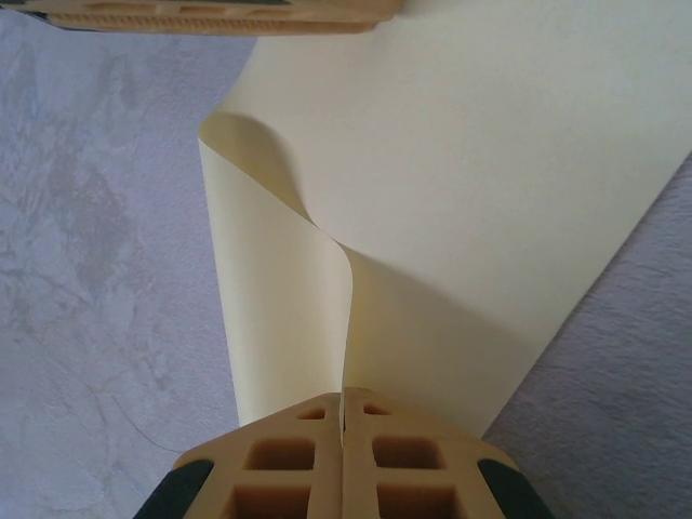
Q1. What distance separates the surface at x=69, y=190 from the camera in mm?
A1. 175

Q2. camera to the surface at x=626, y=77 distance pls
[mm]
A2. 67

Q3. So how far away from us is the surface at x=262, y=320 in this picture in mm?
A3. 111

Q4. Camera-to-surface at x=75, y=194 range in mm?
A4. 172

